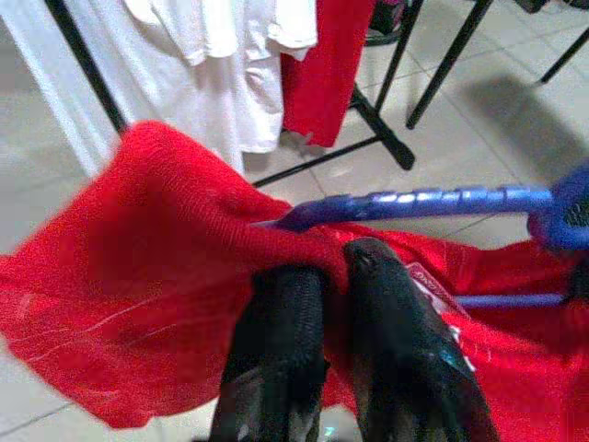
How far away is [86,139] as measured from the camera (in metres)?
0.76

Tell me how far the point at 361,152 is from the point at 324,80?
329mm

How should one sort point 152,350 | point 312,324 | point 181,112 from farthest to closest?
1. point 181,112
2. point 152,350
3. point 312,324

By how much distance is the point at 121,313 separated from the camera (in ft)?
0.37

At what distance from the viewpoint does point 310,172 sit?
3.247ft

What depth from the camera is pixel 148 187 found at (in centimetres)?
7.4

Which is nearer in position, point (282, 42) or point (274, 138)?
point (282, 42)

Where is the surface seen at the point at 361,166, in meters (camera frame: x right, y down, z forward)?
(0.170, -0.150, 1.018)

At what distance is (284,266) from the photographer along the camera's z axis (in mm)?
71

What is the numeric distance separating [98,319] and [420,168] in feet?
3.37

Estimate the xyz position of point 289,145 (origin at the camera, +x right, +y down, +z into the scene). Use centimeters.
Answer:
(-2.6, -20.8, 101.7)

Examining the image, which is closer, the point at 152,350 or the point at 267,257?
the point at 267,257

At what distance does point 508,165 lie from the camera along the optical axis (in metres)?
1.08

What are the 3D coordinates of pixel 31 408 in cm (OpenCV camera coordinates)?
(-52.9, 37.0, 73.0)

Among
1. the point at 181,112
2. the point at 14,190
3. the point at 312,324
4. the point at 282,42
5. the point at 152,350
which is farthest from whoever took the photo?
the point at 14,190

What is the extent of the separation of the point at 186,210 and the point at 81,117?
768 mm

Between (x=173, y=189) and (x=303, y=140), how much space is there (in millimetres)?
983

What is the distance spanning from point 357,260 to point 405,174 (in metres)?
1.00

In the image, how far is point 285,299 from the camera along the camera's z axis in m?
0.07

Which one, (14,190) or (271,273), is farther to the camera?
(14,190)

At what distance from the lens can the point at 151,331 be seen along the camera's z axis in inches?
4.74

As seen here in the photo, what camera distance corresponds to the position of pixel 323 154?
1.02 meters
